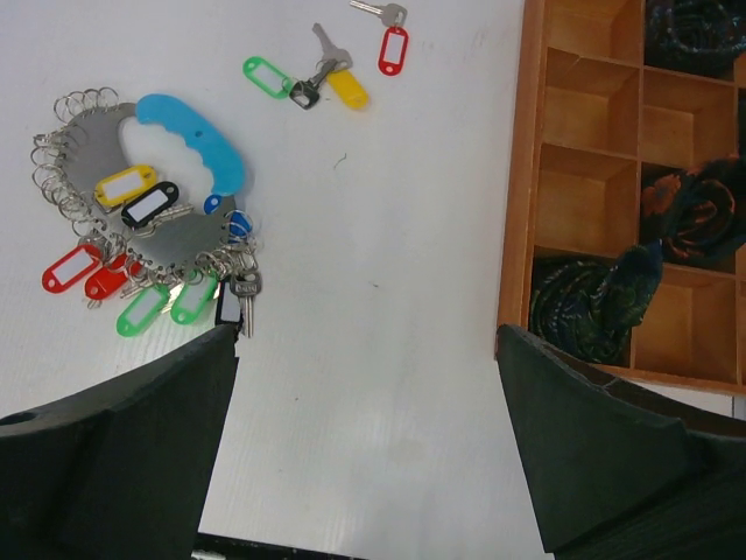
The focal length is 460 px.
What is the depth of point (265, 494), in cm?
33.8
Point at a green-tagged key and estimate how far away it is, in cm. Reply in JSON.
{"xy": [143, 309], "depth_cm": 34.9}
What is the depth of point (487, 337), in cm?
37.2
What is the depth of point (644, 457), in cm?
7.0
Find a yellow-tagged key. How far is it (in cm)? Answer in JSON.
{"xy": [120, 187], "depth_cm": 35.5}
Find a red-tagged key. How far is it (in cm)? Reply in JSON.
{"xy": [82, 261], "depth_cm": 35.1}
